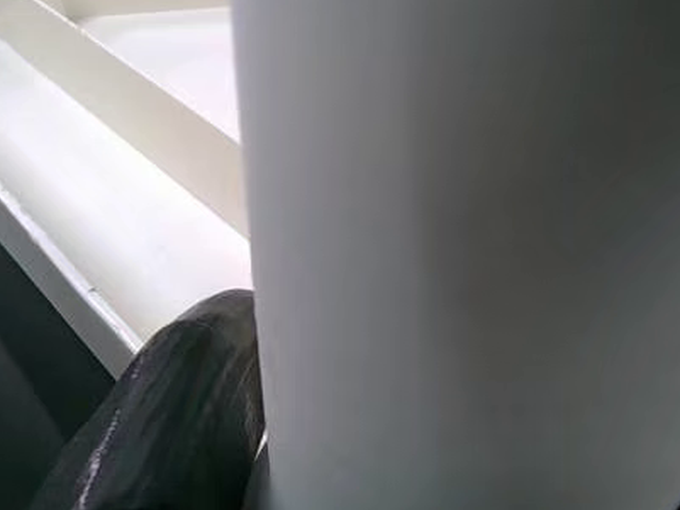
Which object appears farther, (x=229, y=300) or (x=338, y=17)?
(x=229, y=300)

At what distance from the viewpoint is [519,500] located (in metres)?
0.052

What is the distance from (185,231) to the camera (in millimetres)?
186

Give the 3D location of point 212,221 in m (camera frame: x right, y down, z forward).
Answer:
(-0.035, -0.010, 0.189)

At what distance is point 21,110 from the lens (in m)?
0.233

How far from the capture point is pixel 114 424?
6.2 cm

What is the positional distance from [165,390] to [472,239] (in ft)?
0.109

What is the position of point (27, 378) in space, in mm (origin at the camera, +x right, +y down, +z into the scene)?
(-67, 27, 151)

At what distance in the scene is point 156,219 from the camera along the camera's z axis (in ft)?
0.621

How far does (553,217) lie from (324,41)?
0.020 metres

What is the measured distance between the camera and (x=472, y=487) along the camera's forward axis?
52 millimetres

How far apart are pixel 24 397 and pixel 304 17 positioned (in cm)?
12.9

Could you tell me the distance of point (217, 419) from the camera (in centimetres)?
6.5

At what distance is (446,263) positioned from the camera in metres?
0.051

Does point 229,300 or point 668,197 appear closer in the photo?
point 668,197

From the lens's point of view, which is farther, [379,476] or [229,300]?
[229,300]

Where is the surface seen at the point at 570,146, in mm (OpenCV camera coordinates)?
(15, -7, 44)

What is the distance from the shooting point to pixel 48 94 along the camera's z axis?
24.2cm
